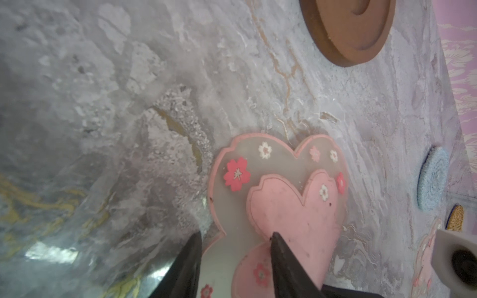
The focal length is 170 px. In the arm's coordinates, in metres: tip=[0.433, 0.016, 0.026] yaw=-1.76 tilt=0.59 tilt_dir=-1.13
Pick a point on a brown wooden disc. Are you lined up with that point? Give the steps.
Brown wooden disc: at (348, 26)
Spot straight below the gripper: (229, 235)
Offset right in the image ≈ 0.096 m
Offset up in the image ≈ 0.128 m
Image right, in the arm's axes = (cos(yaw), sin(yaw)) = (cos(-1.76), sin(-1.76)) = (-0.188, -0.982)
Image up, in the arm's axes = (-sin(yaw), cos(yaw)) = (0.982, -0.188)
Move = offset right × image right + offset up × image up = 0.096 × (-0.188, -0.982) + 0.128 × (0.982, -0.188) = (0.108, -0.118) m
Target = tip + move = (0.433, 0.016) + (0.108, -0.118) = (0.541, -0.102) m
Distance to move = √(0.108² + (-0.118)²) = 0.160 m
Lined up (within 0.02 m)? 0.160 ≥ 0.02, so no
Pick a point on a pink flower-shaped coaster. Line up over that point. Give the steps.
Pink flower-shaped coaster: at (277, 188)
Spot straight below the gripper: (229, 235)
Offset right in the image ≈ 0.032 m
Offset up in the image ≈ 0.022 m
Image right, in the arm's axes = (cos(yaw), sin(yaw)) = (cos(-1.76), sin(-1.76)) = (-0.188, -0.982)
Image up, in the arm's axes = (-sin(yaw), cos(yaw)) = (0.982, -0.188)
Move = offset right × image right + offset up × image up = 0.032 × (-0.188, -0.982) + 0.022 × (0.982, -0.188) = (0.016, -0.036) m
Target = tip + move = (0.433, 0.016) + (0.016, -0.036) = (0.449, -0.020) m
Distance to move = √(0.016² + (-0.036)²) = 0.039 m
Lined up before moving (within 0.02 m)? 0.039 ≥ 0.02, so no
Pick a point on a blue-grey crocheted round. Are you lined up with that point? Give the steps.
Blue-grey crocheted round: at (433, 176)
Spot straight below the gripper: (229, 235)
Offset right in the image ≈ 0.356 m
Offset up in the image ≈ -0.017 m, ignoring height (the point only appears above the landing spot because of the viewpoint)
Image right, in the arm's axes = (cos(yaw), sin(yaw)) = (cos(-1.76), sin(-1.76)) = (-0.188, -0.982)
Image up, in the arm's axes = (-sin(yaw), cos(yaw)) = (0.982, -0.188)
Move = offset right × image right + offset up × image up = 0.356 × (-0.188, -0.982) + (-0.017) × (0.982, -0.188) = (-0.084, -0.346) m
Target = tip + move = (0.433, 0.016) + (-0.084, -0.346) = (0.349, -0.330) m
Distance to move = √((-0.084)² + (-0.346)²) = 0.356 m
Lined up (within 0.02 m)? 0.356 ≥ 0.02, so no
